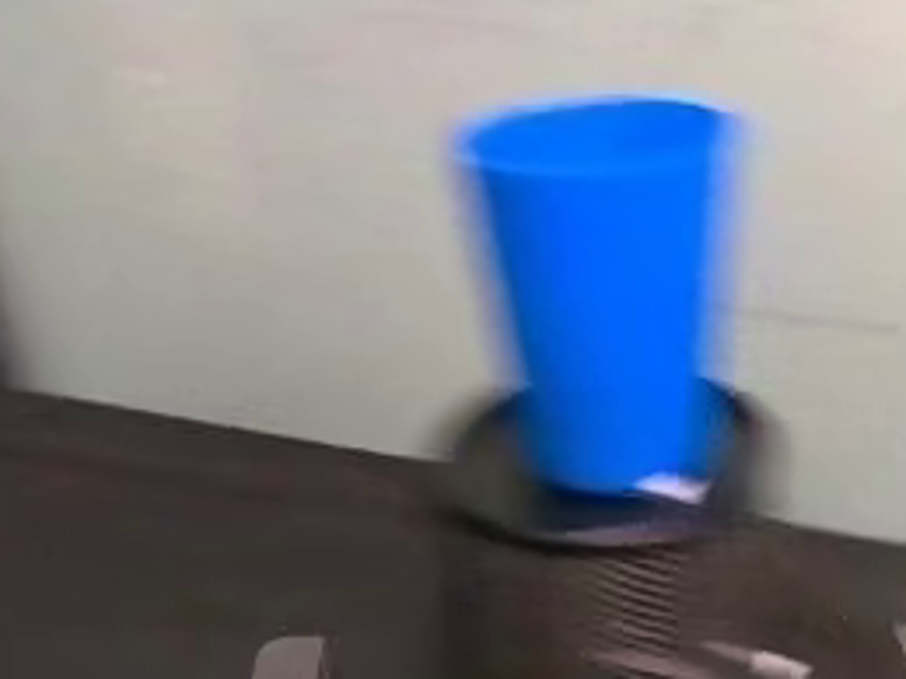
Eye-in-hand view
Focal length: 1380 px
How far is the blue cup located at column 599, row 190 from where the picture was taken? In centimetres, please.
about 28.8 cm
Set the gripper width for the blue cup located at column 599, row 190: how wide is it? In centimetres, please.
about 4.8 cm
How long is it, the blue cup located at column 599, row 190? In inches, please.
about 3.8 in
